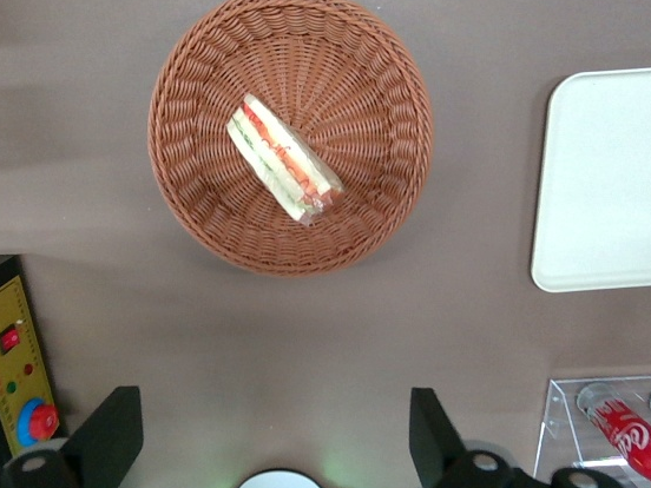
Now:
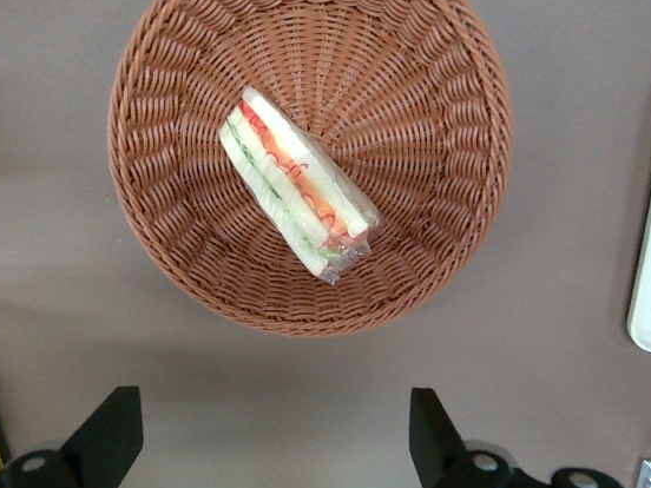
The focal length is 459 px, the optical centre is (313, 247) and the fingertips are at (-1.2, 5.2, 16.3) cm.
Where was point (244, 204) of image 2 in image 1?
[244, 179]
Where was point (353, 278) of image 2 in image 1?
[325, 235]
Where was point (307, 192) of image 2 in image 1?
[290, 165]
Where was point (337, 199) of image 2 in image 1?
[310, 169]
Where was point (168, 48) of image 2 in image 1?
[191, 66]
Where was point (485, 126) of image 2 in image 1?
[414, 122]
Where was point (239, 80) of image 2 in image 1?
[241, 88]
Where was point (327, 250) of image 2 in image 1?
[303, 203]
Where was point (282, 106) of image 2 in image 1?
[272, 107]
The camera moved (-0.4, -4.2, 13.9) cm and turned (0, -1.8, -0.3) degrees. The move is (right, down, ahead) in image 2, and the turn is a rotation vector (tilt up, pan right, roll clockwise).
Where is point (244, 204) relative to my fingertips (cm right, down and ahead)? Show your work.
In image 1: (244, 179)
Lens distortion: small
With the camera's turn undone = (244, 179) rotated by (0, 1.8, 0.3) degrees = (259, 179)
Parallax in y = 179 − 204 = -25 px
Pixels from centre = 179 − 247 = -68 px
Depth = (focal length × move down − pixels from centre × move ahead) ÷ parallax = (459 × (-4.2) − (-68) × 13.9) ÷ (-25) = (-1927.8 − (-945.2)) ÷ (-25) = -982.6 ÷ (-25) = 39.3 cm
Right of the camera = (x − centre x) × depth ÷ focal length = (244 − 313) × 39.3 ÷ 459 = -5.9 cm
Down from the camera = (y − centre y) × depth ÷ focal length = (204 − 247) × 39.3 ÷ 459 = -3.7 cm
Offset = (right, down, depth) − fingertips = (-5.9, -3.7, 39.3) − (-1.2, 5.2, 16.3) = (-4.7, -8.9, 23.0) cm
If I closed now, would that point be between the fingertips? no
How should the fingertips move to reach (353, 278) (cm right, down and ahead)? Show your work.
In image 1: (325, 235)
Lens distortion: small
With the camera's turn undone = (325, 235) rotated by (0, 1.8, 0.3) degrees = (340, 235)
Parallax in y = 235 − 278 = -43 px
Pixels from centre = 235 − 247 = -12 px
Depth = (focal length × move down − pixels from centre × move ahead) ÷ parallax = (459 × (-4.2) − (-12) × 13.9) ÷ (-43) = (-1927.8 − (-166.8)) ÷ (-43) = -1761 ÷ (-43) = 41.0 cm
Right of the camera = (x − centre x) × depth ÷ focal length = (353 − 313) × 41.0 ÷ 459 = 3.6 cm
Down from the camera = (y − centre y) × depth ÷ focal length = (278 − 247) × 41.0 ÷ 459 = 2.8 cm
Offset = (right, down, depth) − fingertips = (3.6, 2.8, 41.0) − (-1.2, 5.2, 16.3) = (4.8, -2.4, 24.7) cm
If I closed now, would that point be between the fingertips? no
